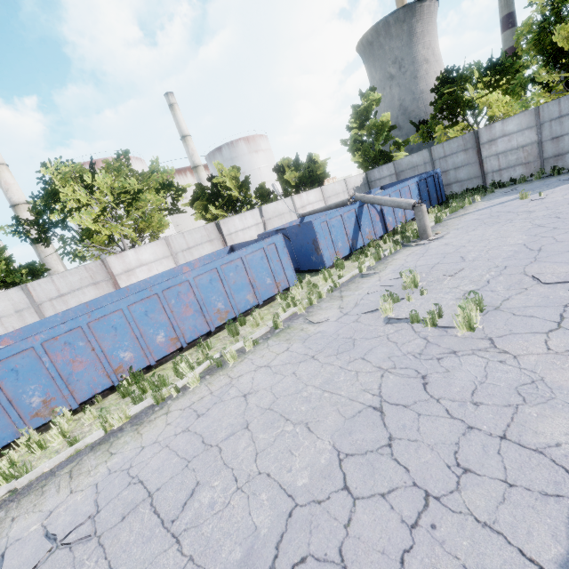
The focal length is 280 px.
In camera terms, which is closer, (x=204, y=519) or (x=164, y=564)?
(x=164, y=564)

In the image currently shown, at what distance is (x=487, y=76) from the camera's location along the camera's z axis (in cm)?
2025

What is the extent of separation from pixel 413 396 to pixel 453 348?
1.32 metres

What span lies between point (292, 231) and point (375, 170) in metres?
15.3

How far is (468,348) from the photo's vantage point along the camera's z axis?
4.73 meters

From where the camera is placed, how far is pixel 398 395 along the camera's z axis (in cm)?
427

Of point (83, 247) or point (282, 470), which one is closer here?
point (282, 470)

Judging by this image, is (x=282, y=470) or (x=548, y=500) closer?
(x=548, y=500)

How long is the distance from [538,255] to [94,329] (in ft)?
37.5

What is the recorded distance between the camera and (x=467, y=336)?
5035mm

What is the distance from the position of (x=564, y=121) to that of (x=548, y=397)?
63.2ft

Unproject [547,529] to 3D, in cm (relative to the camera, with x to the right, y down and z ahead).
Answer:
(216, 202, 234)

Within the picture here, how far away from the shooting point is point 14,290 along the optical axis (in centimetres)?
1154

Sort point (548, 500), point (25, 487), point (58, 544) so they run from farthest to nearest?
1. point (25, 487)
2. point (58, 544)
3. point (548, 500)

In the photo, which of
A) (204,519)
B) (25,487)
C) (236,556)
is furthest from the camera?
(25,487)

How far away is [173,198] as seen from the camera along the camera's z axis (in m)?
18.4

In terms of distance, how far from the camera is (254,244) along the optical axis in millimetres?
10180

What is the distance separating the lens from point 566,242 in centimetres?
725

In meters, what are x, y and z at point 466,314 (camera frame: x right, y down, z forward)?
(3.31, 0.54, 5.18)

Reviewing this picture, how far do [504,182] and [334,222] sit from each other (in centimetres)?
1218

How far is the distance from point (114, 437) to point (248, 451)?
334 centimetres

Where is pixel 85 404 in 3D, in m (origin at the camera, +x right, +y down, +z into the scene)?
(-5.20, 3.13, 7.45)

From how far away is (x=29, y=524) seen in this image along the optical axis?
429cm
